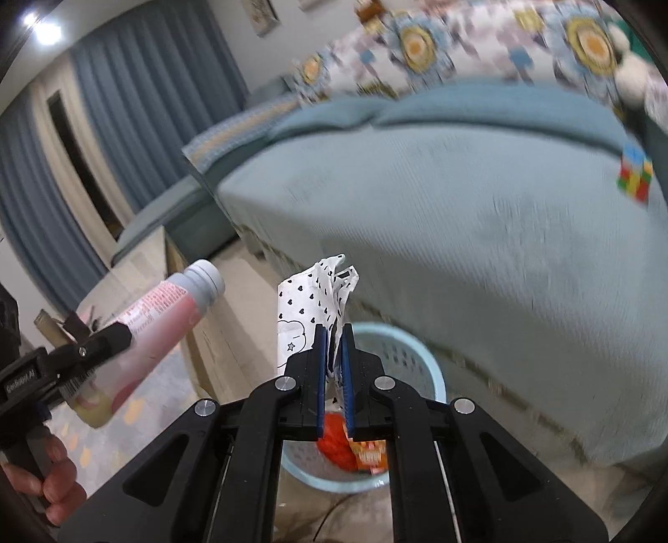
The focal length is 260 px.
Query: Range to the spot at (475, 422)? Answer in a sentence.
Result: Along the camera's viewing axis, the spot at (475, 422) is 0.061 m out.
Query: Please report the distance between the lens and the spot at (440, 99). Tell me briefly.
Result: The spot at (440, 99) is at a depth of 0.485 m.
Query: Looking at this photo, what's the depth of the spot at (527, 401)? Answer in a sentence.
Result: The camera sees the spot at (527, 401) at a depth of 0.265 m.
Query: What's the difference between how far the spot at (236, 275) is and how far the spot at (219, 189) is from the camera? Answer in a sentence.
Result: The range offset of the spot at (236, 275) beyond the spot at (219, 189) is 0.194 m.
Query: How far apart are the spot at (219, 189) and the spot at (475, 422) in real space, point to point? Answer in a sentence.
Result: The direct distance between the spot at (219, 189) and the spot at (475, 422) works out to 1.157 m.
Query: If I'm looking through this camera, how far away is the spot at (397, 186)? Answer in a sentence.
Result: The spot at (397, 186) appears at a camera distance of 0.381 m.
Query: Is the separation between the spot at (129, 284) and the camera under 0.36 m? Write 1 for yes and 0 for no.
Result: 0
